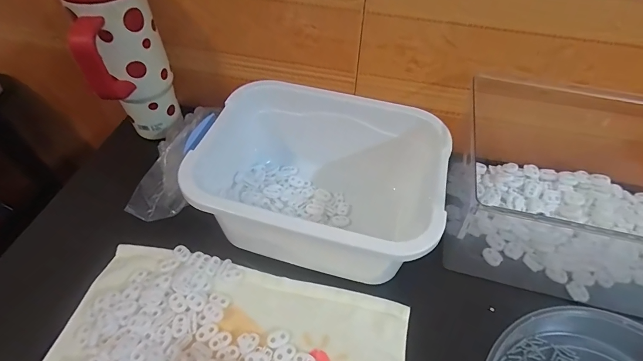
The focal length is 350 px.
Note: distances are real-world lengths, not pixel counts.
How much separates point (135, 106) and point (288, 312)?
352 mm

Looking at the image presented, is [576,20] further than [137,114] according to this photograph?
No

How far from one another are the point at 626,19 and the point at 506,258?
27.8cm

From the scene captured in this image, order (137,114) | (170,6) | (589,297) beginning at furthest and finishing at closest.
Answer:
(137,114), (170,6), (589,297)

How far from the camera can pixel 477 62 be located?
1.378 feet

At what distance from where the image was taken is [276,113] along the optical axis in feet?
1.454

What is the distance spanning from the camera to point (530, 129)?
0.497m

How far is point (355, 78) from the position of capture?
47.4 cm

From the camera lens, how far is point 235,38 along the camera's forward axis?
49.0cm

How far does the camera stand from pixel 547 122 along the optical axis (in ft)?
1.594

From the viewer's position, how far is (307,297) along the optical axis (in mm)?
383

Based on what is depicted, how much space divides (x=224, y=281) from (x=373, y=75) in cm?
31.7

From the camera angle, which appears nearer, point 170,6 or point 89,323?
point 89,323

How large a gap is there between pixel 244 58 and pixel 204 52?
0.186 ft

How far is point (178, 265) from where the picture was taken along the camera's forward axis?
39.9 centimetres

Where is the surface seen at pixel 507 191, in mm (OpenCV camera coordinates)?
(245, 15, 462)

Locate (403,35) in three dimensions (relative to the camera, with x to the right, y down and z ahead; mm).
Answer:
(96, -170, 411)

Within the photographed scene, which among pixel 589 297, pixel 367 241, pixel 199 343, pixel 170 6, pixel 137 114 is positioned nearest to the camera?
pixel 367 241

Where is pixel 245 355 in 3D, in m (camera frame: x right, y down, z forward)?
(-0.073, 0.168, 0.336)

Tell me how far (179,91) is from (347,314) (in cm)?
42.9

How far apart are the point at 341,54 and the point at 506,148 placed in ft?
0.927

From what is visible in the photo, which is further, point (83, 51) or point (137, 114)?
point (137, 114)

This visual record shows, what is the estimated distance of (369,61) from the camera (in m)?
0.451
